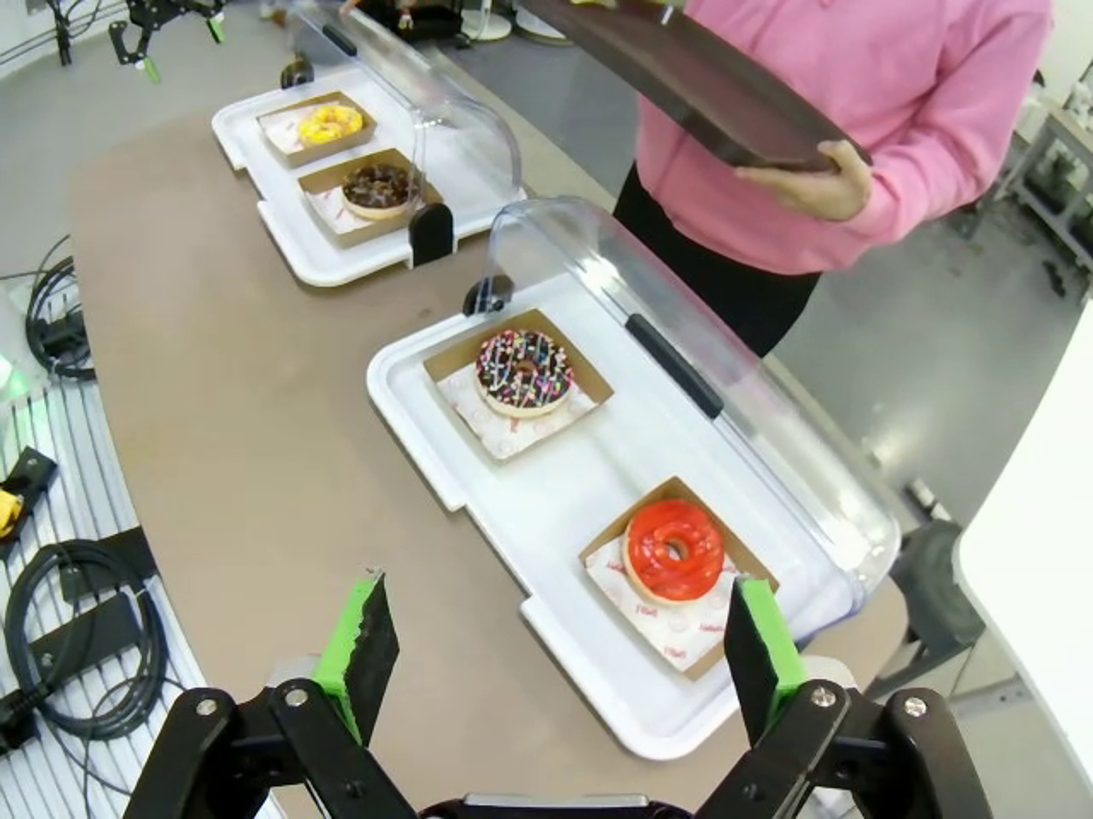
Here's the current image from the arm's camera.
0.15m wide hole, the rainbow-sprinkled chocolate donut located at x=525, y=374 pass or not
yes
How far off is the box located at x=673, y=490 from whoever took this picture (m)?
around 0.56m
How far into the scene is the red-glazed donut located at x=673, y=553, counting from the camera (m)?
around 0.52m
